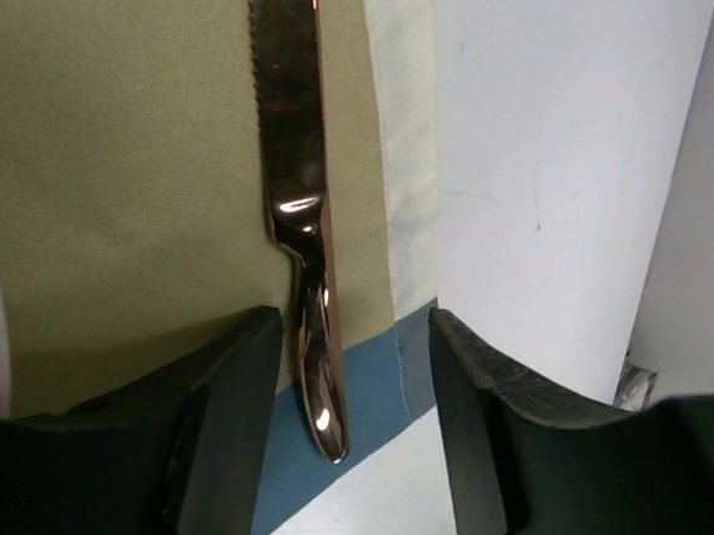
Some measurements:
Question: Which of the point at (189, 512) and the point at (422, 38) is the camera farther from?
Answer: The point at (422, 38) is more distant.

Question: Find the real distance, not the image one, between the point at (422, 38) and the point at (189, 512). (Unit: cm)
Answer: Somewhere around 13 centimeters.

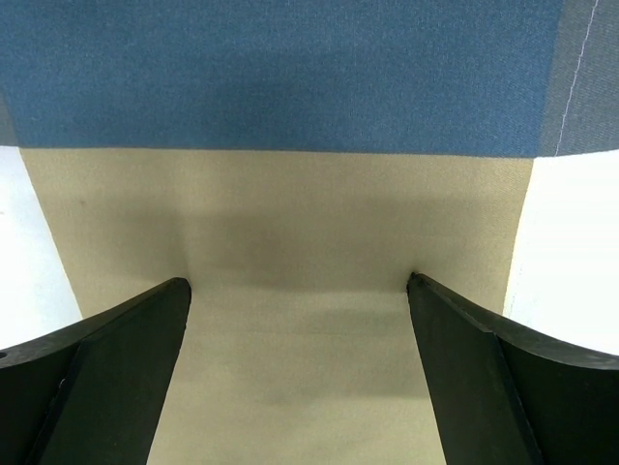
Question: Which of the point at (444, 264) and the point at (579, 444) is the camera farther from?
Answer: The point at (444, 264) is more distant.

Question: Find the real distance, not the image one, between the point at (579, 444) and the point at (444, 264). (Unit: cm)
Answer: Somewhere around 9 centimeters.

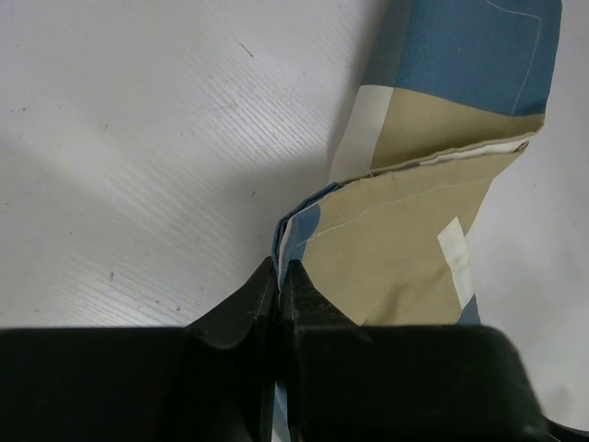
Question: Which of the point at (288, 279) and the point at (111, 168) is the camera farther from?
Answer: The point at (111, 168) is more distant.

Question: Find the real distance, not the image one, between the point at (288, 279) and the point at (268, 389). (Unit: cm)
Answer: Somewhere around 3 centimeters.

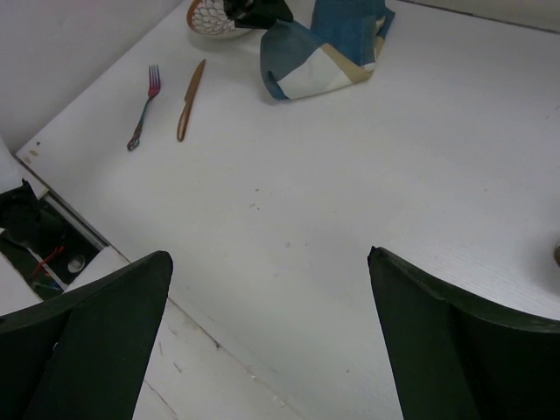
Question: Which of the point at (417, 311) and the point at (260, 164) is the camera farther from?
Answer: The point at (260, 164) is more distant.

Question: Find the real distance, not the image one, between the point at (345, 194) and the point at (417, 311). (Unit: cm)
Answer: Somewhere around 42 centimeters.

